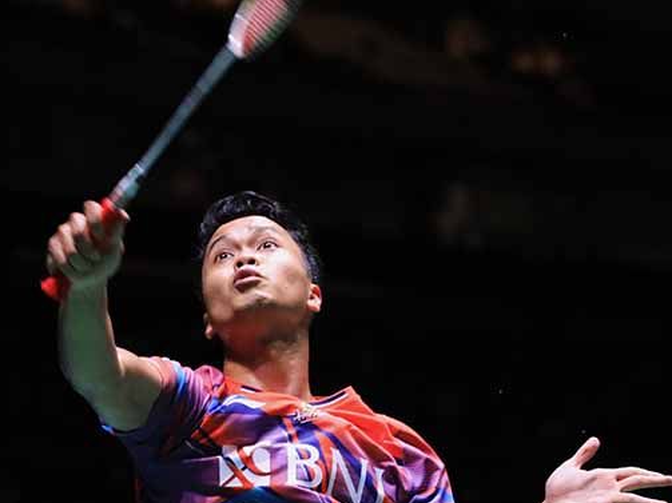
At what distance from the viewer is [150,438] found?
25.6ft

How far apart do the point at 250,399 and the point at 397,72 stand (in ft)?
96.7

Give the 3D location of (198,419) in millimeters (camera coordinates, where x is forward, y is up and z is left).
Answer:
(7888, -323, 264)

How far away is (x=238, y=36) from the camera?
8.02 m

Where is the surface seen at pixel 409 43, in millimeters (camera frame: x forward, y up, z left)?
(39009, 1980, -698)

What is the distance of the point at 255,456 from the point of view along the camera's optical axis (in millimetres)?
7936

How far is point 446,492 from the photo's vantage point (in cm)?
859

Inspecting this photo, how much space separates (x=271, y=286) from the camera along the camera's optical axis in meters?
8.35

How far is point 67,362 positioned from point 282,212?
1.72m

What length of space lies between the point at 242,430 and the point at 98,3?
25744 millimetres

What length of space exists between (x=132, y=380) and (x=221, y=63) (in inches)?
32.3

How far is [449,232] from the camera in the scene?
38.8 meters

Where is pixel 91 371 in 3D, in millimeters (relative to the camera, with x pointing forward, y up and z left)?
(7300, -214, 434)

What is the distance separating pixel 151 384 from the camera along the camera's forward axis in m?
7.64

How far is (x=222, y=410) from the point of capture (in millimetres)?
7958

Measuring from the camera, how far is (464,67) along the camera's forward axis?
38.8 metres
